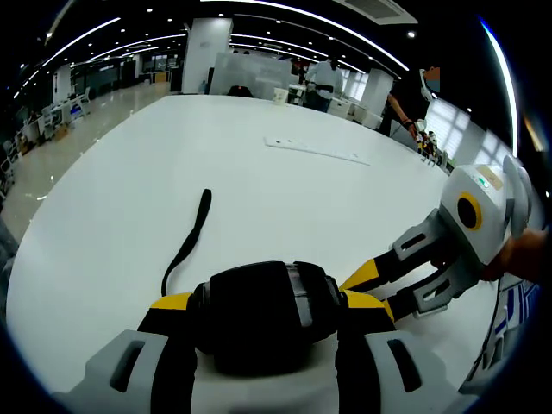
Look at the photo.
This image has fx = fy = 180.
the tape measure at pixel (258, 312) distance to camera = 0.07 m
dist the spot at (233, 133) to the tape measure at pixel (258, 312) = 0.42 m
the thin black strap at pixel (189, 240) ↔ the spot at (178, 113) distance = 0.52 m
